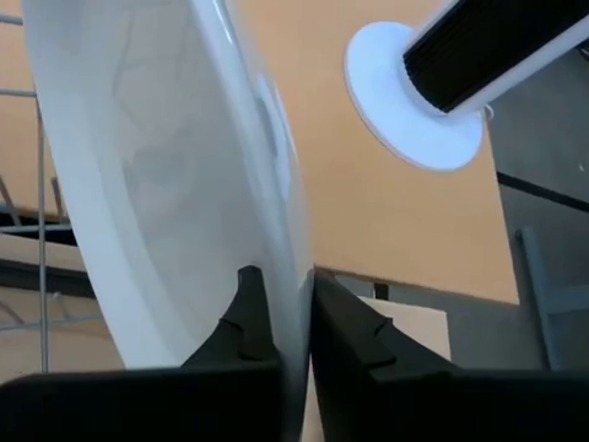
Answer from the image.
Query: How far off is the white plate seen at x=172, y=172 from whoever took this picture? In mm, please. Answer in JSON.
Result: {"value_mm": 148}
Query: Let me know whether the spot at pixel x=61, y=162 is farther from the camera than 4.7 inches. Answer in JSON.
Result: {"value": true}
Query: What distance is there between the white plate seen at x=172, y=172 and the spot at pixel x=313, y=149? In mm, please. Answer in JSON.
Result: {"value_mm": 416}
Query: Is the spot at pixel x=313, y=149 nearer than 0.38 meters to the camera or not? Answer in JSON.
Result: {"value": false}
